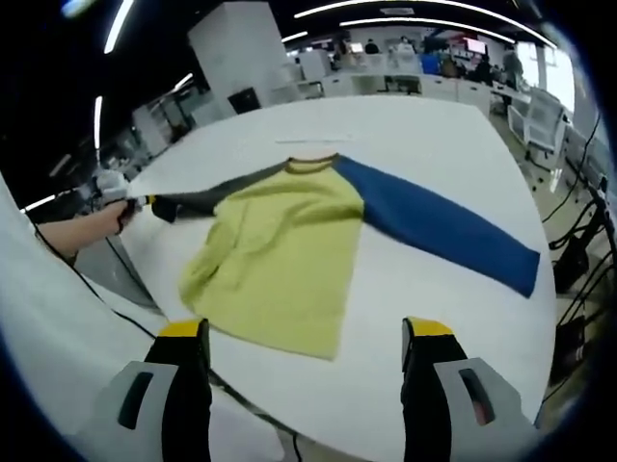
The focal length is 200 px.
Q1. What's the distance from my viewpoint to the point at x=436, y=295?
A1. ~20 cm

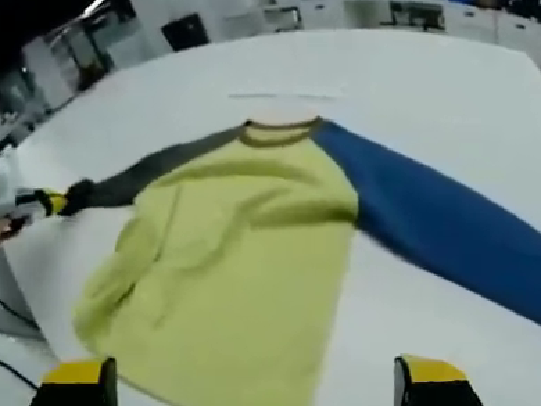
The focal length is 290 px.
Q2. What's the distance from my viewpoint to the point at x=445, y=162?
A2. ~32 cm

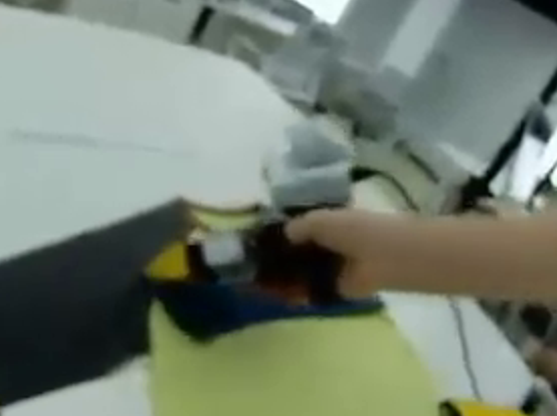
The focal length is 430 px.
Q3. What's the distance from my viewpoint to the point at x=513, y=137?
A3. ~91 cm

